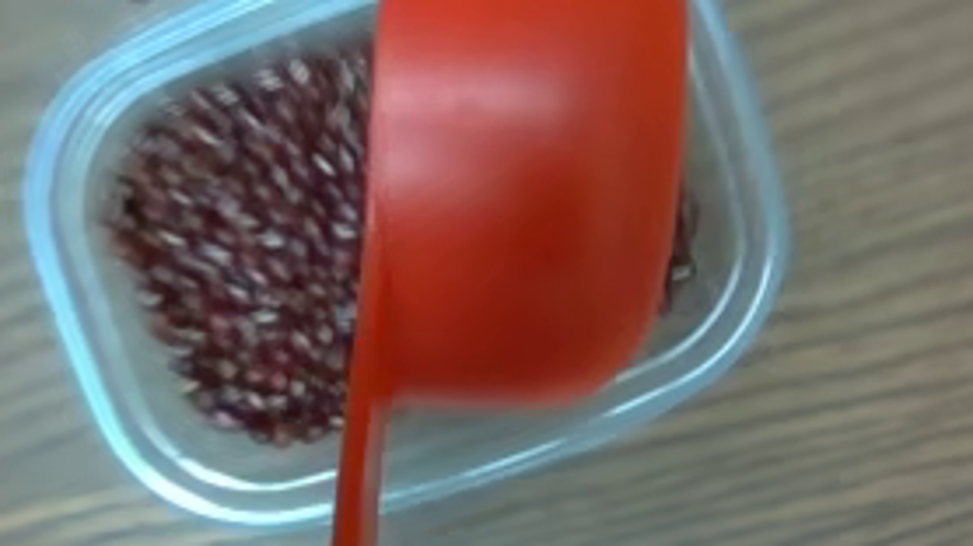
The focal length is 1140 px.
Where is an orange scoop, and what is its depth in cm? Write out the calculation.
Position in the image: (526, 110)
Edges: (360, 258), (660, 284)
Apparent size = √((660 - 360)² + (284 - 258)²) = 301 px
Physical size ≈ 2.8 cm
Depth = focal length × physical size / apparent size = 1140 × 2.8 / 301 = 10.6 cm
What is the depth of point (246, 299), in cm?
27.5
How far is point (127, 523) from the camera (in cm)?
33.1
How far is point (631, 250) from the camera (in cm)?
10.3
